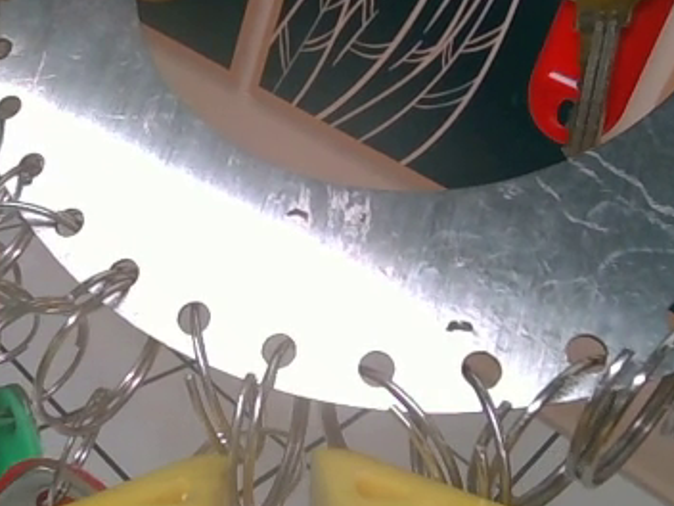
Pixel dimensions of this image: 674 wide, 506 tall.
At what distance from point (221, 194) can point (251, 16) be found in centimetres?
67.3

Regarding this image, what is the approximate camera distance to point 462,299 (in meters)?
0.089

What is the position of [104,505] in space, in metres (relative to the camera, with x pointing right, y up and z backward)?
(-0.023, -0.025, -0.075)

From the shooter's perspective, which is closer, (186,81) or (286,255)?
(286,255)

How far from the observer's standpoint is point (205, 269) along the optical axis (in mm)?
93

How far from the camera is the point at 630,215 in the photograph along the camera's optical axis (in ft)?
0.295

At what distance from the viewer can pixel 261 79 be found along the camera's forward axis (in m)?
0.735

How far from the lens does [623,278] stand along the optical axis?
88mm

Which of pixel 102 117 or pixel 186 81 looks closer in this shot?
pixel 102 117

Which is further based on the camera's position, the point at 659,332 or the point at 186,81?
the point at 186,81

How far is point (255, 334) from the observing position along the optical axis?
0.090 m

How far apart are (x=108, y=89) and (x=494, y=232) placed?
0.184ft

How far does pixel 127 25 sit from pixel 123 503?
6.7 cm

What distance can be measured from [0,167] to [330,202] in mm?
47

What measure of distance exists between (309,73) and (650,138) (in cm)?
63.1

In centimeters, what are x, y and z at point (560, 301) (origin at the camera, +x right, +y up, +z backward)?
(2.5, -0.5, -8.7)

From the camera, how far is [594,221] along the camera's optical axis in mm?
90

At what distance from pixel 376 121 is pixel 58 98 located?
1.903 ft

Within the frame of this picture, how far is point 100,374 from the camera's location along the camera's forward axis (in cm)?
47.4

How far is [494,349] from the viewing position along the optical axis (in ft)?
0.285

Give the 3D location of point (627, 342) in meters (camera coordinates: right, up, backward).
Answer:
(0.031, -0.009, -0.086)
